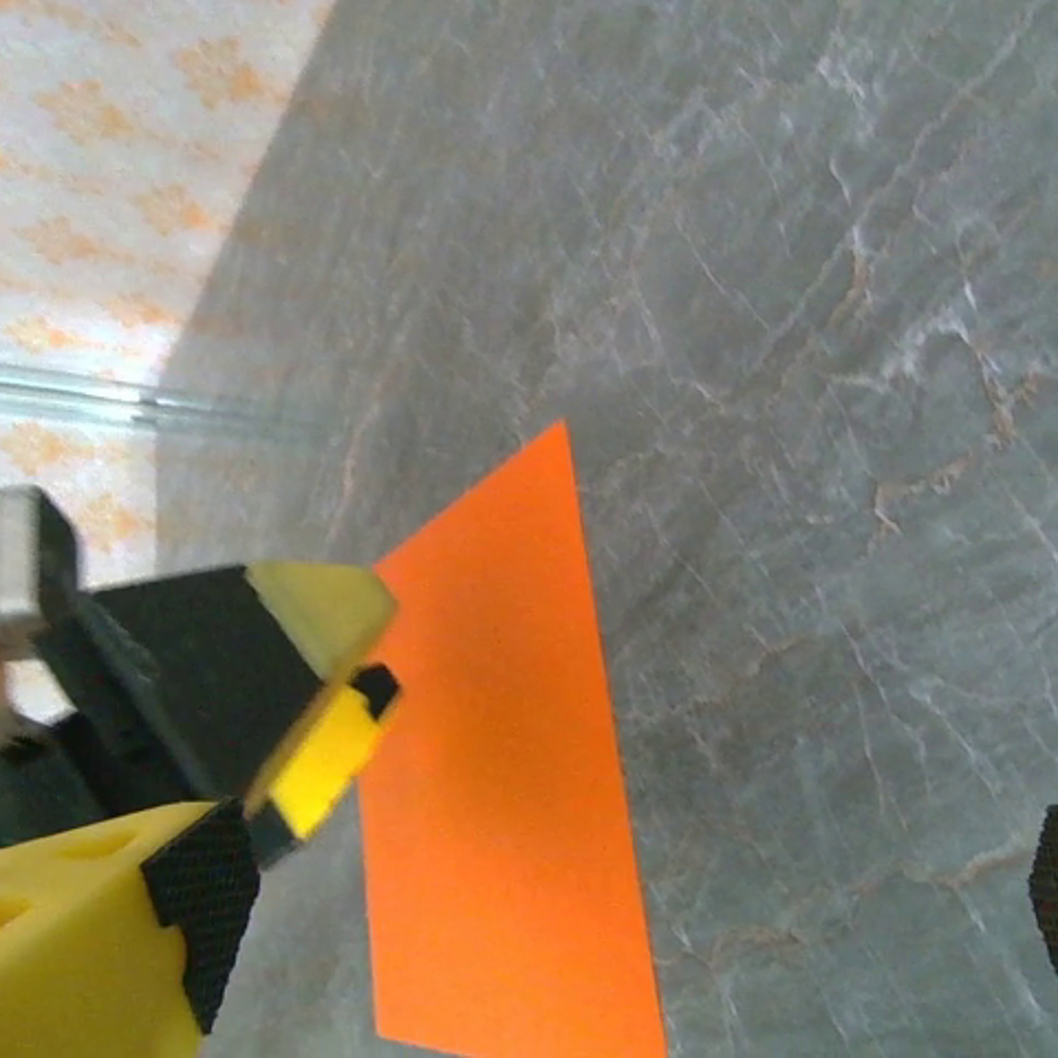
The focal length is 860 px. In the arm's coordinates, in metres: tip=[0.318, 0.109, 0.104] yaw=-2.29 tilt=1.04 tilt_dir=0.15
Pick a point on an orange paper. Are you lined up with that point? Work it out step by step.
Orange paper: pixel (508, 926)
Where the gripper would land, going straight down: (1054, 768)
Offset right in the picture: about -0.182 m
Offset up in the picture: about -0.070 m
Picture right, in the arm's axes = (cos(yaw), sin(yaw)) = (cos(-2.29), sin(-2.29)) = (-0.659, -0.752)
Picture up, in the arm's axes = (-sin(yaw), cos(yaw)) = (0.752, -0.659)
Move = offset right * picture right + offset up * picture up = -0.182 * (-0.659, -0.752) + (-0.070) * (0.752, -0.659) = (0.067, 0.183) m
Goal = tip + move = (0.318, 0.109) + (0.067, 0.183) = (0.385, 0.292) m
Length of the move = sqrt(0.067^2 + 0.183^2) = 0.195 m
Lined up (within 0.02 m)? 0.195 >= 0.02, so no
